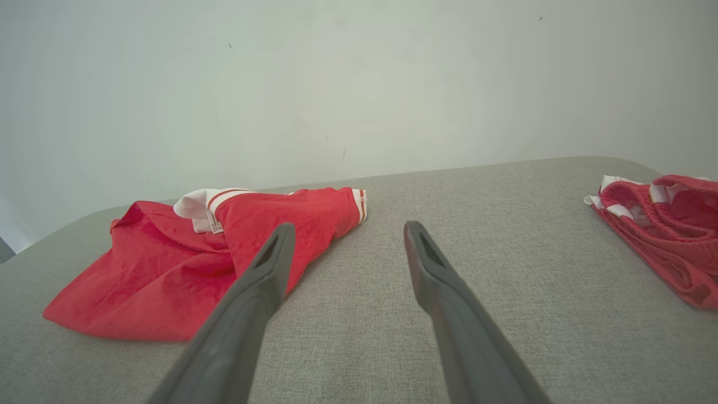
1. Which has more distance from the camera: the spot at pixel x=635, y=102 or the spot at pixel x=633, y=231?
spot at pixel x=635, y=102
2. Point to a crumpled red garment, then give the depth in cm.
x=667, y=230, 21.3 centimeters
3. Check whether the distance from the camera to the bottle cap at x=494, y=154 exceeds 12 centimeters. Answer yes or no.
Not visible
